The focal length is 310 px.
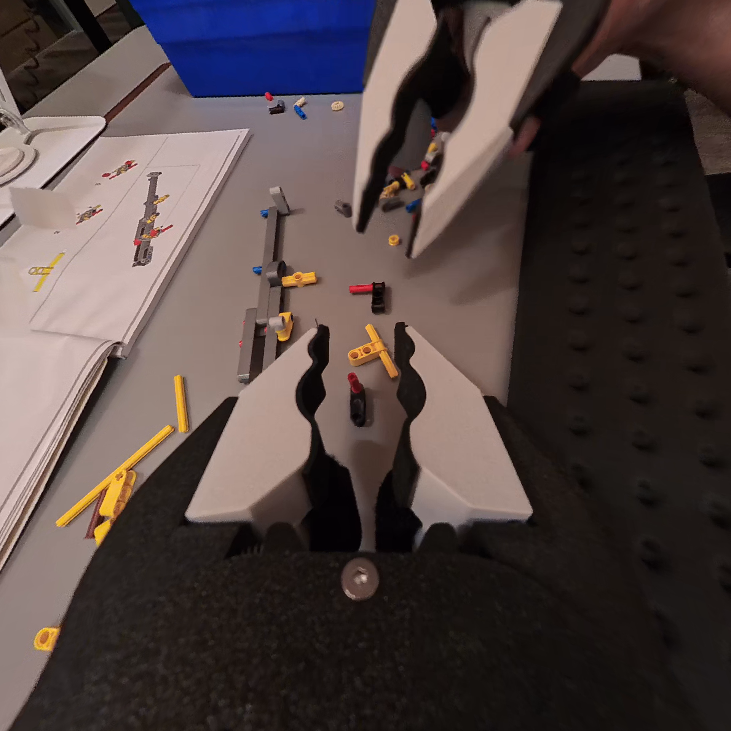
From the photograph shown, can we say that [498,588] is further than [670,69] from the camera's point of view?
No

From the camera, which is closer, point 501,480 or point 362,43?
point 501,480

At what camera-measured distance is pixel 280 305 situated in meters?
0.21

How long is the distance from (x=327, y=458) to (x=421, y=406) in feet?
0.28

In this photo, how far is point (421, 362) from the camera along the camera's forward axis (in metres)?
0.11

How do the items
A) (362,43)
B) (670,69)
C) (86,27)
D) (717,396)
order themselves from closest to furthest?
(717,396), (670,69), (362,43), (86,27)

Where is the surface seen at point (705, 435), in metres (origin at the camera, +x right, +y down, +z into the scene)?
(0.140, 0.029, 0.126)

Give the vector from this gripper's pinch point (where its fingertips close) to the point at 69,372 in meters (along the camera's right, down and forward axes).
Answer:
(-0.190, 0.019, 0.044)

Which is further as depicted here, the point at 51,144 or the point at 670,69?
the point at 51,144

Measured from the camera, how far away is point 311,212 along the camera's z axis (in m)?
0.26

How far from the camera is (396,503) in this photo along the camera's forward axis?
148 millimetres

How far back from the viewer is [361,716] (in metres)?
0.04

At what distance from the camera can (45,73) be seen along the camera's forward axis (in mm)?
2333

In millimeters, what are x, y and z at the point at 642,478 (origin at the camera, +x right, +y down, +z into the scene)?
(111, 45, 122)

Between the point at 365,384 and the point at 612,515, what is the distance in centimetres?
12.2

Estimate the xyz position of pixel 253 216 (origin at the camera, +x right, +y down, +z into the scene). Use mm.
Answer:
(-96, -128, 263)

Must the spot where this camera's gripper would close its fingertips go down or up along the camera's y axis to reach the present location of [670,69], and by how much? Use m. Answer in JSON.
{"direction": "up", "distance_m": 0.166}

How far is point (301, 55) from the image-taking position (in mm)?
314

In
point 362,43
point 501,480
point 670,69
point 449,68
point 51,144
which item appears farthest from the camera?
point 51,144

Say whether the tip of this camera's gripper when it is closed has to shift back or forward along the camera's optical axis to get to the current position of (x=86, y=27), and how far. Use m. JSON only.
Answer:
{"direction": "forward", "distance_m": 1.412}

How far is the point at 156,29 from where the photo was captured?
32.5cm

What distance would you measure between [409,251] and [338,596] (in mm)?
151

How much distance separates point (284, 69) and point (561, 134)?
0.29m

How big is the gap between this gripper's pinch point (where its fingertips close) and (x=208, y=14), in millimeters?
394

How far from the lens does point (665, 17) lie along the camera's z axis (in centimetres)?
16.3

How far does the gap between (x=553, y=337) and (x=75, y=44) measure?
447.0 centimetres

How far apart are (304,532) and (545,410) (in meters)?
0.13
